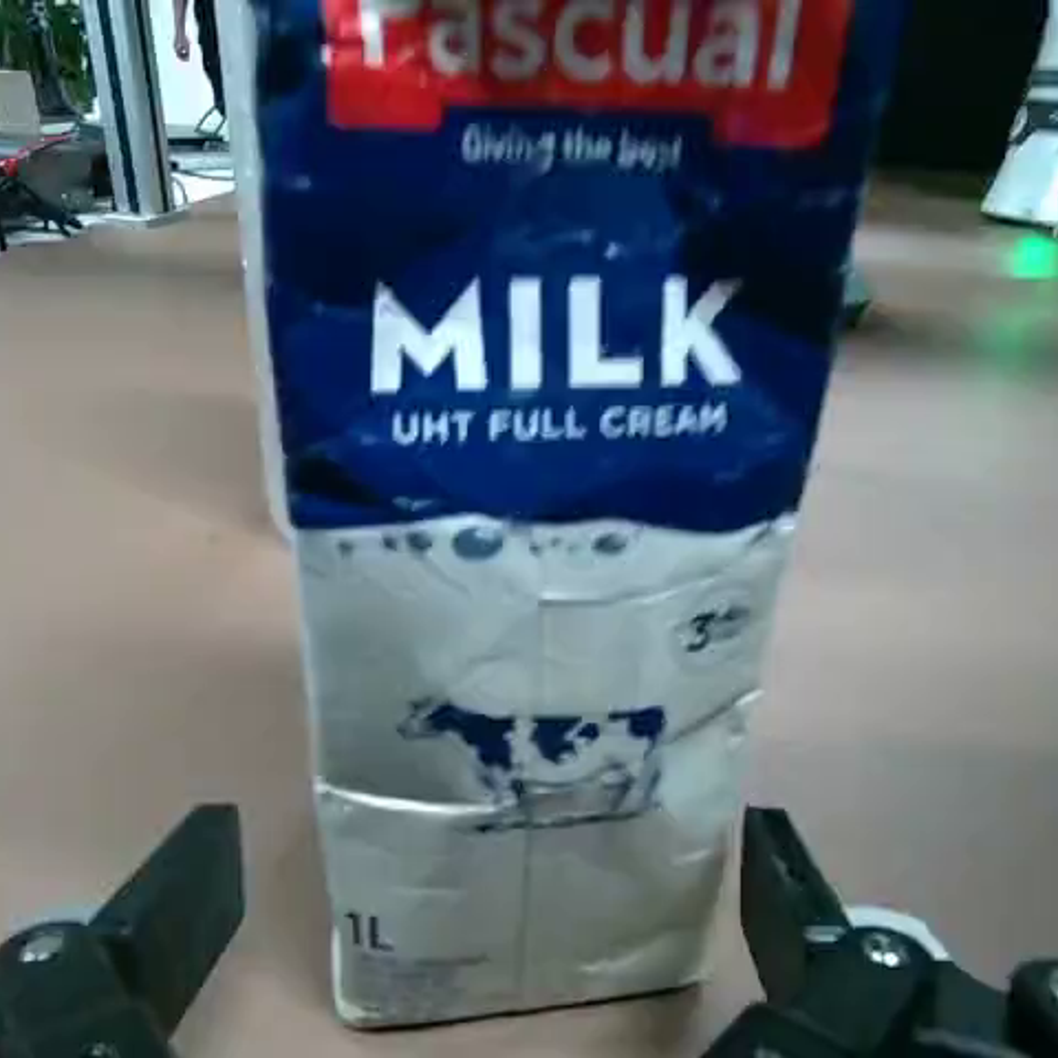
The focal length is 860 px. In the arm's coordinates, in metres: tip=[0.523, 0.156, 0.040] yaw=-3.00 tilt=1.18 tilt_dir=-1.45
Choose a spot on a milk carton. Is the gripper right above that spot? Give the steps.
Milk carton: pixel (560, 221)
Spot straight below the gripper: (494, 955)
Offset right in the picture ≈ 0.007 m
Offset up in the picture ≈ -0.009 m (measured parallel to the ground, though from here the point appears above the landing spot)
Picture right, in the arm's axes = (cos(yaw), sin(yaw)) = (cos(-3.00), sin(-3.00)) = (-0.990, -0.141)
Picture up, in the arm's axes = (-sin(yaw), cos(yaw)) = (0.141, -0.990)
Move = offset right · picture right + offset up · picture up = 0.007 · (-0.990, -0.141) + (-0.009) · (0.141, -0.990) = (-0.008, 0.008) m
Goal = tip + move = (0.523, 0.156) + (-0.008, 0.008) = (0.515, 0.164) m
Distance to move = √((-0.008)² + 0.008²) = 0.011 m
Lined up (within 0.02 m)? 0.011 < 0.02, so yes
